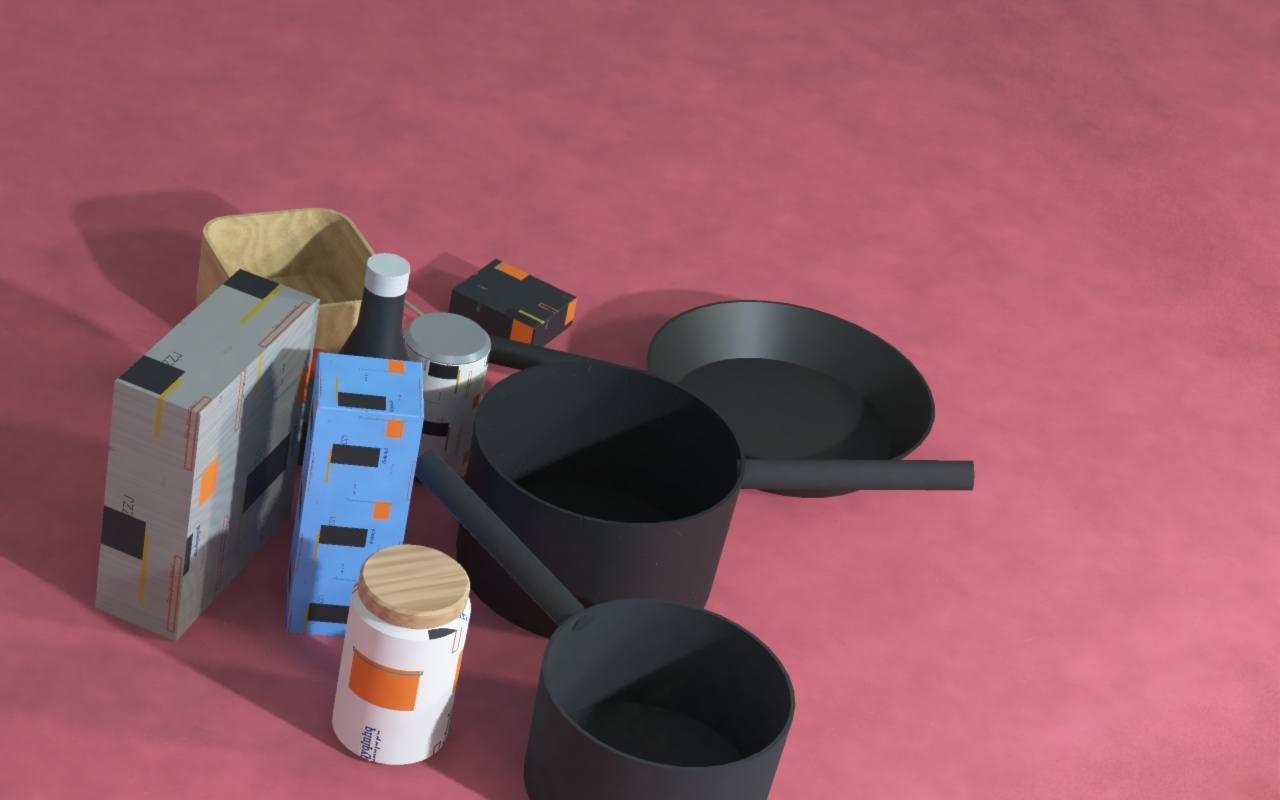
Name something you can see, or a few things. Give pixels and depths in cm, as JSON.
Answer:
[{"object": "box", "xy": [351, 482], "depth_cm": 180.9}]

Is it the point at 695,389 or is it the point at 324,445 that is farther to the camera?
the point at 695,389

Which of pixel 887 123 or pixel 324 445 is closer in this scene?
pixel 324 445

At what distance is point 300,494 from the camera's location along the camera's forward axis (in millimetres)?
1868

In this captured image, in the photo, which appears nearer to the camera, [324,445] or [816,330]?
[324,445]

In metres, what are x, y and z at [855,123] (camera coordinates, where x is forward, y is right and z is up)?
(2.667, 0.215, 0.276)

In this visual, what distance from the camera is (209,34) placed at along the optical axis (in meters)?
2.574

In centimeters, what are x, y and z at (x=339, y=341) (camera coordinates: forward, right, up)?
(213.2, -23.9, 4.7)

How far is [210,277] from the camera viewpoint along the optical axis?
215.5cm

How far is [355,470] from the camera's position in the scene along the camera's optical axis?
1.803 metres

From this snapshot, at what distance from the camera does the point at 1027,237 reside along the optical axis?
2541 mm

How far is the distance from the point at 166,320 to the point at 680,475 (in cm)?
44.9

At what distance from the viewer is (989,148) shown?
2676 millimetres

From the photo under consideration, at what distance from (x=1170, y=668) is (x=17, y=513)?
2.845 ft

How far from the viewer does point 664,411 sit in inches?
79.98

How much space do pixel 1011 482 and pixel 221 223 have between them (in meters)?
0.681

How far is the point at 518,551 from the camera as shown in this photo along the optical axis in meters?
1.831

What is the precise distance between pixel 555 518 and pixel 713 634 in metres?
0.138
